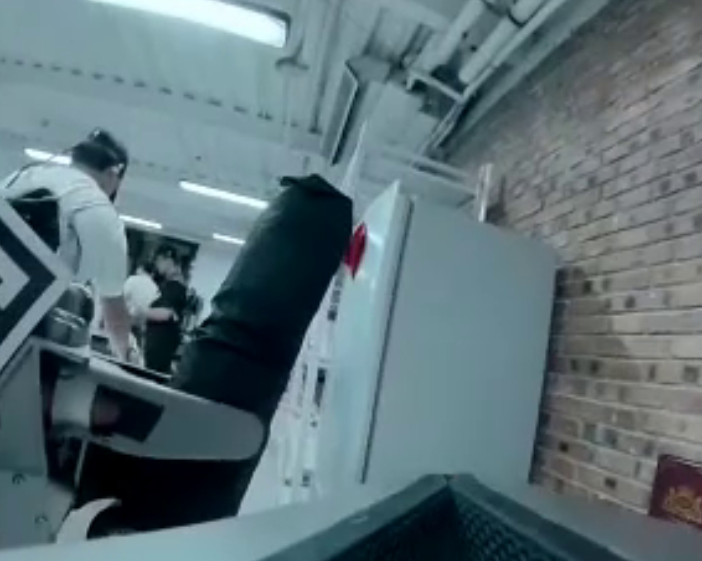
Now determine: pixel (264, 18) or pixel (534, 532), which is farther from the camera? Answer in a sentence.

Looking at pixel (264, 18) and pixel (534, 532), the one further back is pixel (264, 18).

Now determine: the umbrella @ (264, 318) or pixel (447, 321), which is farther from the camera? Answer in a sentence.

Looking at the umbrella @ (264, 318) and pixel (447, 321), the one further back is pixel (447, 321).

Now determine: pixel (256, 306) or pixel (554, 276), which is farther from the camera? Answer in a sentence.

Looking at pixel (256, 306) and pixel (554, 276), the one further back is pixel (554, 276).

